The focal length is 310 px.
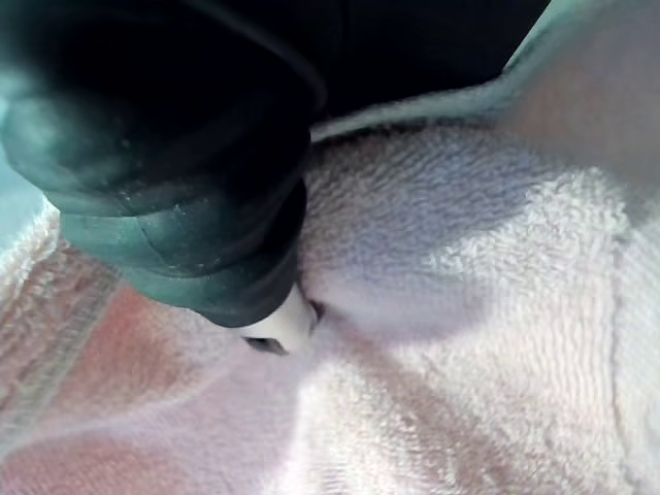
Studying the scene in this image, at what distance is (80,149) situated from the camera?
47 millimetres

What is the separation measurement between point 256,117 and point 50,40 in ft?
0.096

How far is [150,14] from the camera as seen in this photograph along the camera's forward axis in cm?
3.7

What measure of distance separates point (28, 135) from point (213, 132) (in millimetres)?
29

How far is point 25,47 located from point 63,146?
0.017 m

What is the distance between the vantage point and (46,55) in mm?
35

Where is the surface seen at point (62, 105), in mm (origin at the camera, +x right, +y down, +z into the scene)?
(-34, -21, 41)

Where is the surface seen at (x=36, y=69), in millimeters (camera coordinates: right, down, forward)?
(-35, -23, 37)

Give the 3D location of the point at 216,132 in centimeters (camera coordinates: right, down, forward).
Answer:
(-1.7, -2.1, 5.2)

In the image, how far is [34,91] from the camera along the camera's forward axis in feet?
0.132

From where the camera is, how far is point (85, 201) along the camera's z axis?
0.059 metres

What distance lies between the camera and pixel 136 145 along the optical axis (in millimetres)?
44

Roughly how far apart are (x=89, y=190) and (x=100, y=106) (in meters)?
0.021

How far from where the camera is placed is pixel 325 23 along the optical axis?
0.193 ft

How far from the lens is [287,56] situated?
0.176 feet

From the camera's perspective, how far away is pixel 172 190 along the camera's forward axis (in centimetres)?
5.9

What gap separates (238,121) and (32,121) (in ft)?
0.100
